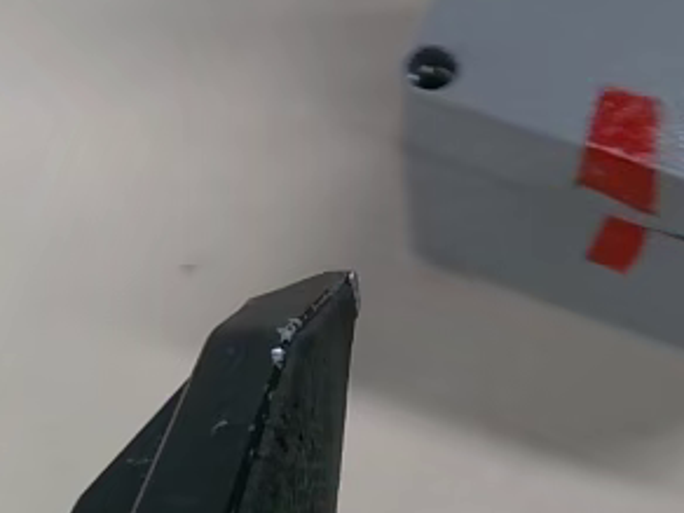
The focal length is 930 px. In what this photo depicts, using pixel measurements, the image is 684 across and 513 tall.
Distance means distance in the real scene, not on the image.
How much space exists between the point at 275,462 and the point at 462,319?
105 mm

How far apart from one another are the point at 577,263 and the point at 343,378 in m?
0.068

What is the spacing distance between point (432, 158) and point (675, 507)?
0.074 meters

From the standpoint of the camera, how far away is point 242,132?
0.612 ft

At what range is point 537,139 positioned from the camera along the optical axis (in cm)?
12.3

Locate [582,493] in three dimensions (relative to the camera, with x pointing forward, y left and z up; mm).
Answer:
(156, -41, -41)

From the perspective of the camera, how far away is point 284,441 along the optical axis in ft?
0.232

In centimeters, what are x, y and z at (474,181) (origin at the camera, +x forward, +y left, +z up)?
(13.9, -2.0, 1.1)

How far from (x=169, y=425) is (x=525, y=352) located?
108 mm

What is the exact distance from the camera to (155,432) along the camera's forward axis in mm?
70

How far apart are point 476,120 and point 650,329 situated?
57 millimetres

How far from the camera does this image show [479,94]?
124 millimetres

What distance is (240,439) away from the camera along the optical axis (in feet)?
0.219

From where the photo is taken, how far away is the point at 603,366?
164 millimetres

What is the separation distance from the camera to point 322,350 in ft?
0.272

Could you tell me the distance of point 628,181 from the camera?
122 millimetres

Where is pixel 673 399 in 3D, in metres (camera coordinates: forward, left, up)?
(0.160, -0.060, -0.026)
